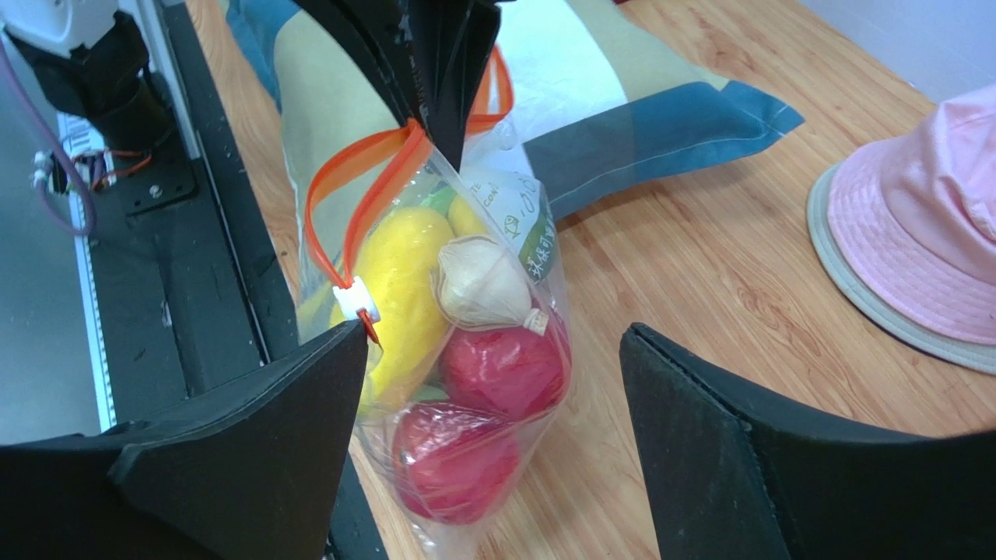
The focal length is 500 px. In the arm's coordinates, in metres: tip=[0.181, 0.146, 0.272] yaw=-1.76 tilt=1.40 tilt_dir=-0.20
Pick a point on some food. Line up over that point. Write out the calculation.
Food: pixel (409, 236)
Going straight down, the gripper lands at: (487, 421)
Error right in the image ≈ -0.036 m
Error up in the image ≈ 0.073 m
Image right, in the arm's axes = (cos(yaw), sin(yaw)) = (cos(-1.76), sin(-1.76)) = (-0.188, -0.982)
Image up, in the arm's axes = (-sin(yaw), cos(yaw)) = (0.982, -0.188)
Move = error right × image right + error up × image up = -0.036 × (-0.188, -0.982) + 0.073 × (0.982, -0.188) = (0.078, 0.022) m
Target = tip + move = (0.181, 0.146) + (0.078, 0.022) = (0.259, 0.168) m
Distance to move = √(0.078² + 0.022²) = 0.081 m
Lined up before moving (within 0.02 m)? 0.081 ≥ 0.02, so no
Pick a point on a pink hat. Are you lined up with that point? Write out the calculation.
Pink hat: pixel (904, 199)
Going straight down, the gripper lands at: (487, 421)
Error right in the image ≈ 0.331 m
Error up in the image ≈ 0.191 m
Image right, in the arm's axes = (cos(yaw), sin(yaw)) = (cos(-1.76), sin(-1.76)) = (-0.188, -0.982)
Image up, in the arm's axes = (-sin(yaw), cos(yaw)) = (0.982, -0.188)
Move = error right × image right + error up × image up = 0.331 × (-0.188, -0.982) + 0.191 × (0.982, -0.188) = (0.125, -0.361) m
Target = tip + move = (0.181, 0.146) + (0.125, -0.361) = (0.306, -0.215) m
Distance to move = √(0.125² + (-0.361)²) = 0.382 m
Lined up (within 0.02 m)? 0.382 ≥ 0.02, so no
